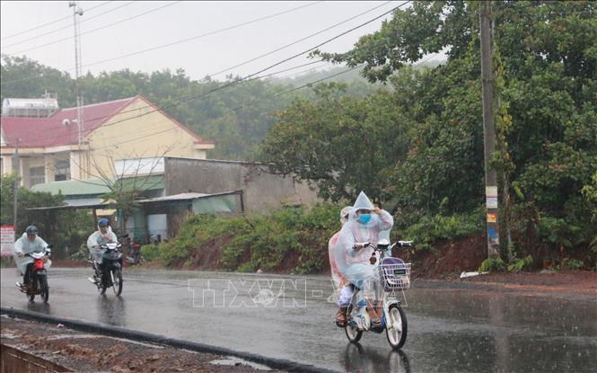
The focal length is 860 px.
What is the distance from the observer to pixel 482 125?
21.7m

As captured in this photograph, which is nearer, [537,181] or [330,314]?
[330,314]

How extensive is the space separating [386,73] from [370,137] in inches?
187

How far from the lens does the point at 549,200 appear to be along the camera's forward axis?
20.8 m

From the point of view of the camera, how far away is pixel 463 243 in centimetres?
2139

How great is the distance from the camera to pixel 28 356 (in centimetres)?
1111

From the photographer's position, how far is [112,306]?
56.7 feet

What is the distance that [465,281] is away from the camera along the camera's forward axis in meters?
19.1

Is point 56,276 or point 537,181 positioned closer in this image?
point 537,181

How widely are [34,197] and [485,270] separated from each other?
36.5 meters

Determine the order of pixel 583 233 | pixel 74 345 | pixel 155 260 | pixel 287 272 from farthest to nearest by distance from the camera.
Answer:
pixel 155 260
pixel 287 272
pixel 583 233
pixel 74 345

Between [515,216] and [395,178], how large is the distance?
6.68m

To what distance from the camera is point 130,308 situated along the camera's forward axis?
54.6 ft

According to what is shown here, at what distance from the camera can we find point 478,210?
71.9 feet

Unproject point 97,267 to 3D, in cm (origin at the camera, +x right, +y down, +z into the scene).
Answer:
(-464, 187, 1980)

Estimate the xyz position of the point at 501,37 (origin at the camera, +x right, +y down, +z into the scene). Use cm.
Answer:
(548, -402, 2314)

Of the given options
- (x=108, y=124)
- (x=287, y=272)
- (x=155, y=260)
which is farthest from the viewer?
(x=108, y=124)

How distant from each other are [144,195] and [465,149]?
30.4m

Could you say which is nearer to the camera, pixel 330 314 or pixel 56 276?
pixel 330 314

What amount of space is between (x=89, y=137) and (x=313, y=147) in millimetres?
34385

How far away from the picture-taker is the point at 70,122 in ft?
219

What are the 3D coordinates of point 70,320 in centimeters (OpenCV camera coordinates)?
(-410, 241, 1543)

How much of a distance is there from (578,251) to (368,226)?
1090 centimetres
